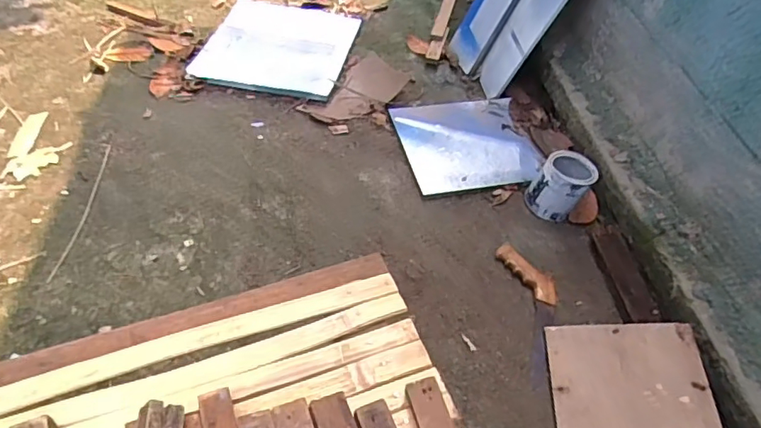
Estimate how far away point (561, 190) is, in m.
1.17
